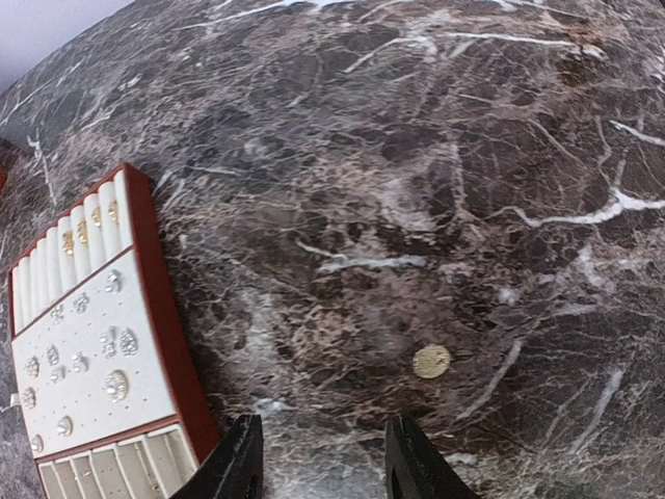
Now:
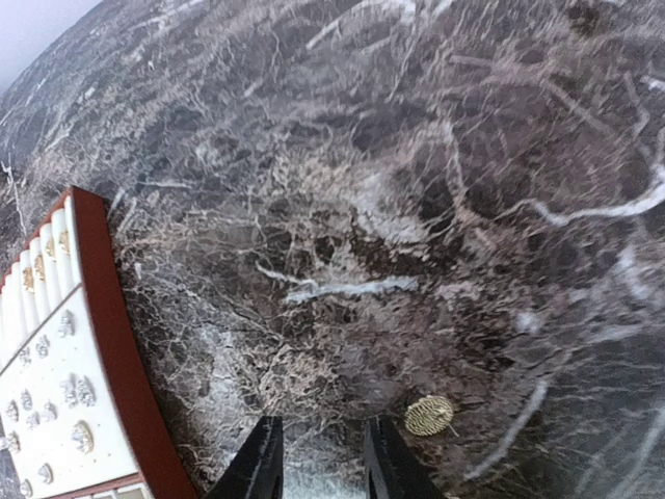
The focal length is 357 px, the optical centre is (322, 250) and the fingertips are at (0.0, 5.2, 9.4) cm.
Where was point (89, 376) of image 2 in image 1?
[133, 328]
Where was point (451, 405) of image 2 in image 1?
[448, 354]
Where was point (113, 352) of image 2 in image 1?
[159, 308]
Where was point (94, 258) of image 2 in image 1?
[143, 226]
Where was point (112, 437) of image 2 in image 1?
[151, 382]
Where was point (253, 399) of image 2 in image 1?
[285, 350]
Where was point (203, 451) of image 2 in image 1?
[232, 399]
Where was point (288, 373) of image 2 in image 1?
[318, 328]
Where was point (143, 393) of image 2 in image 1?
[181, 347]
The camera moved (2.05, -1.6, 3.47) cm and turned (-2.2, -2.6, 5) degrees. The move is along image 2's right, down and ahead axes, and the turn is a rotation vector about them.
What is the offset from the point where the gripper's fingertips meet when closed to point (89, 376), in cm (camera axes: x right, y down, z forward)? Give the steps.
Match in image 1: (133, 328)
Lens distortion: too large to triangulate
Depth by eye ~ 12.9 cm
Right of the camera ~ -10.4 cm
Down from the camera ~ 5.6 cm
Offset = (right, down, depth) - fingertips = (-10.4, 5.6, 12.9) - (0.0, 5.2, 9.4) = (-10.4, 0.4, 3.5) cm
Is that point where the fingertips would close? no
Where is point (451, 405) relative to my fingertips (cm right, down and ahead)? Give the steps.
Match in image 1: (448, 354)
Lens distortion: too large to triangulate
Depth by eye ~ 10.2 cm
Right of the camera ~ 4.1 cm
Down from the camera ~ 5.0 cm
Offset = (right, down, depth) - fingertips = (4.1, 5.0, 10.2) - (0.0, 5.2, 9.4) = (4.1, -0.2, 0.8) cm
Is that point where the fingertips would close? maybe
